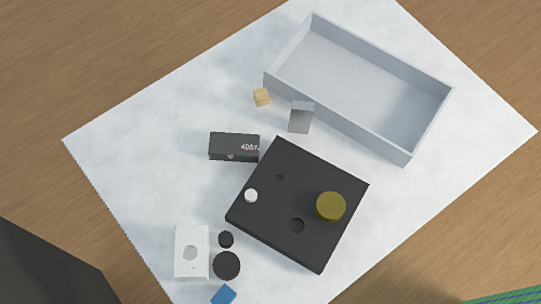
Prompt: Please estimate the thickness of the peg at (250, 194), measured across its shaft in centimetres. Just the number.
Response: 2.4

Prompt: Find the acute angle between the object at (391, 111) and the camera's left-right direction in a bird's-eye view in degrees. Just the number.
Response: 33

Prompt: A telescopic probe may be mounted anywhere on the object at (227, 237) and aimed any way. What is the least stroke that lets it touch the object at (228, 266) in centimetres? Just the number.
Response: 1.0

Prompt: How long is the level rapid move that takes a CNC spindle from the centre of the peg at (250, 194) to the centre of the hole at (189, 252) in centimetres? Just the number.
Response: 15.5

